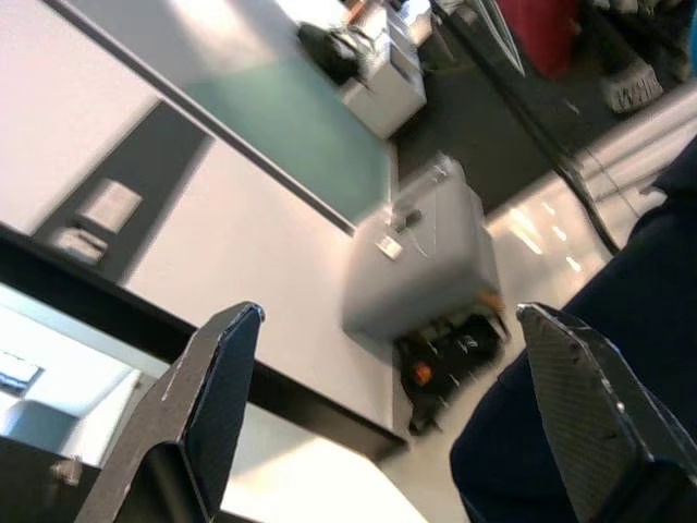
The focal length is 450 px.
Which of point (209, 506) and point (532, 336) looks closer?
point (209, 506)

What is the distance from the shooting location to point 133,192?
112.8 cm

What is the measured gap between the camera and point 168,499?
67 mm

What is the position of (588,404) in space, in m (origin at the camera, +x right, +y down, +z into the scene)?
(0.043, 0.026, 0.079)

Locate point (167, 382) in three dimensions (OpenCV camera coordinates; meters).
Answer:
(-0.033, 0.023, 0.080)

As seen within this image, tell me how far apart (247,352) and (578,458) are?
70mm

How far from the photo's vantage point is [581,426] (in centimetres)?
8.1

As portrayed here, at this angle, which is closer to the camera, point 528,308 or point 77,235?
point 528,308

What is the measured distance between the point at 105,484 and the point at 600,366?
0.277 feet

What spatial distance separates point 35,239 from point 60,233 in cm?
4.8

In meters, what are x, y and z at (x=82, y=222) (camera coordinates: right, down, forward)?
(-0.618, -0.085, 1.020)

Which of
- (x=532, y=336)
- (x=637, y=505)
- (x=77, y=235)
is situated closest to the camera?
(x=637, y=505)

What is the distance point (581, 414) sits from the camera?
0.265 feet

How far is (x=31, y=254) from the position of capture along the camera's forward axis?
0.927 m

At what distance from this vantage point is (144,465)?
0.065m

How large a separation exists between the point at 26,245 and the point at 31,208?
0.273 ft

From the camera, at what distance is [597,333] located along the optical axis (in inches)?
3.55

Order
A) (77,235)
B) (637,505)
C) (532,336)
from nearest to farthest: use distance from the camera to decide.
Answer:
(637,505) < (532,336) < (77,235)

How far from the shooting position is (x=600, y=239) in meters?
1.097

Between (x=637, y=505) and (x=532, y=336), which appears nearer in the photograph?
(x=637, y=505)

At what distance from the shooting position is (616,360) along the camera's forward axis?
82 mm

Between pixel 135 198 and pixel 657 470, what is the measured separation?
122.4cm
